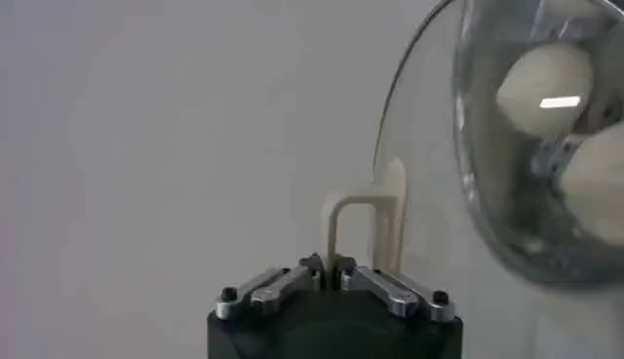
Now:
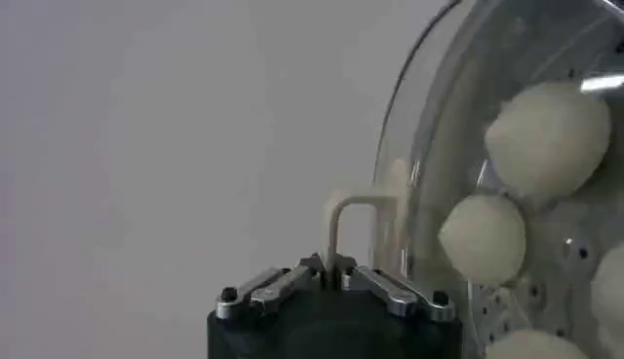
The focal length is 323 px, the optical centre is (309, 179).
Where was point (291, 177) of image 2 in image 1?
[329, 119]
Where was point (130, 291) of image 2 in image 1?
[190, 252]
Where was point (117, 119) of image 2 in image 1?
[162, 89]
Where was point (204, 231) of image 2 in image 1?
[253, 184]
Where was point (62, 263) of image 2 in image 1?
[128, 233]
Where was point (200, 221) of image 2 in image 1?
[248, 175]
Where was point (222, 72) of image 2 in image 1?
[253, 28]
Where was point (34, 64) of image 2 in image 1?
[86, 51]
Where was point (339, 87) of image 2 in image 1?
[366, 23]
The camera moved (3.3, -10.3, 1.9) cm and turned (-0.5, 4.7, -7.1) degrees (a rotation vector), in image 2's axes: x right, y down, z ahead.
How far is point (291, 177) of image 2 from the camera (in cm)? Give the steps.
Match in image 1: (329, 119)
Lens distortion: small
Corrected for the turn = (329, 119) rotated by (0.5, -4.7, 7.1) degrees = (310, 118)
Disparity in y = 118 - 177 = -59 px
Pixels from centre = 118 - 179 = -61 px
Depth = (focal length * move down - pixels from centre * move ahead) / disparity = (323 * (-10.3) - (-61) * 1.9) / (-59) = (-3326.9 - (-115.9)) / (-59) = -3211 / (-59) = 54.4 cm
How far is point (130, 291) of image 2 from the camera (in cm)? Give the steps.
Match in image 1: (190, 252)
Lens distortion: small
Corrected for the turn = (190, 252) rotated by (0.5, -4.7, 7.1) degrees = (151, 234)
Disparity in y = 234 - 291 = -57 px
Pixels from centre = 234 - 179 = 55 px
Depth = (focal length * move down - pixels from centre * move ahead) / disparity = (323 * (-10.3) - 55 * 1.9) / (-57) = (-3326.9 - 104.5) / (-57) = -3431.4 / (-57) = 60.2 cm
